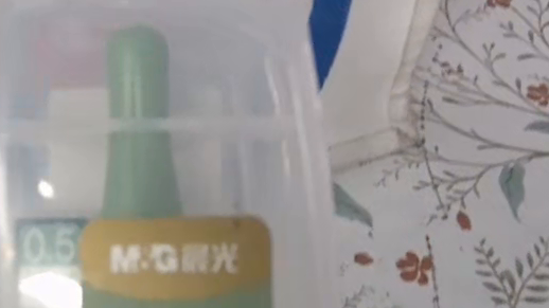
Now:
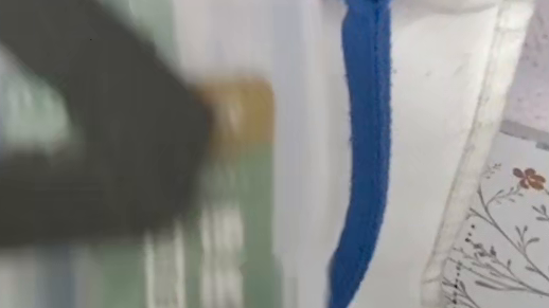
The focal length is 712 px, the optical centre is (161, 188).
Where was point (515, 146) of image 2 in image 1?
out of view
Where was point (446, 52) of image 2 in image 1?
out of view
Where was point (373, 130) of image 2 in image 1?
out of view
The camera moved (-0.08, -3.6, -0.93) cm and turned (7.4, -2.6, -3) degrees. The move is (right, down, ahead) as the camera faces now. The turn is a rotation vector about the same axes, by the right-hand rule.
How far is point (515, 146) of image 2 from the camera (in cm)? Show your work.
Match in image 1: out of view, so can't triangulate
Depth by eye: about 46.4 cm
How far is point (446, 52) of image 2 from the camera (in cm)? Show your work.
Match in image 1: out of view, so can't triangulate
Depth by eye: about 27.4 cm
